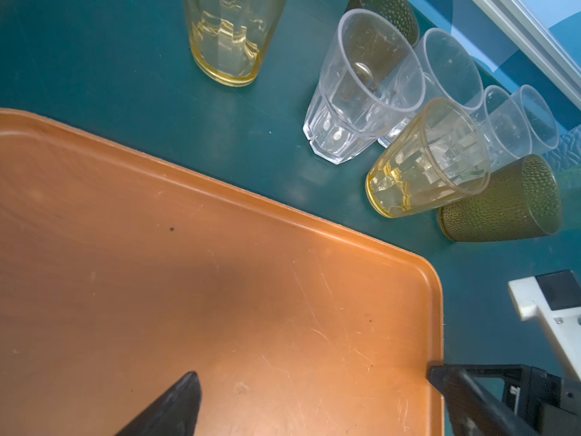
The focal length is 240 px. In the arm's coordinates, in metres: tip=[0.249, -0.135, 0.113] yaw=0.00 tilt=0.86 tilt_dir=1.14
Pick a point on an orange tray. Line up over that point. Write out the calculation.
Orange tray: pixel (150, 274)
Where the gripper would land: (261, 352)
Error right in the image ≈ -0.076 m
Error up in the image ≈ 0.049 m
Image right, in the arm's axes = (cos(yaw), sin(yaw)) = (cos(0.00), sin(0.00)) = (1.000, 0.000)
Image up, in the arm's axes = (-sin(yaw), cos(yaw)) = (0.000, 1.000)
Move = error right × image right + error up × image up = -0.076 × (1.000, 0.000) + 0.049 × (0.000, 1.000) = (-0.076, 0.049) m
New position = tip + move = (0.249, -0.135) + (-0.076, 0.049) = (0.173, -0.086) m
Length of the move = √((-0.076)² + 0.049²) = 0.090 m
Lined up to begin with (within 0.02 m)? 0.090 ≥ 0.02, so no
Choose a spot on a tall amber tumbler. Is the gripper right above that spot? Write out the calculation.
Tall amber tumbler: pixel (232, 28)
Where the gripper would land: (261, 352)
Error right in the image ≈ -0.047 m
Error up in the image ≈ 0.207 m
Image right, in the arm's axes = (cos(yaw), sin(yaw)) = (cos(0.00), sin(0.00)) = (1.000, 0.000)
Image up, in the arm's axes = (-sin(yaw), cos(yaw)) = (0.000, 1.000)
Move = error right × image right + error up × image up = -0.047 × (1.000, 0.000) + 0.207 × (0.000, 1.000) = (-0.047, 0.207) m
New position = tip + move = (0.249, -0.135) + (-0.047, 0.207) = (0.202, 0.072) m
Length of the move = √((-0.047)² + 0.207²) = 0.212 m
Lined up (within 0.02 m)? 0.212 ≥ 0.02, so no
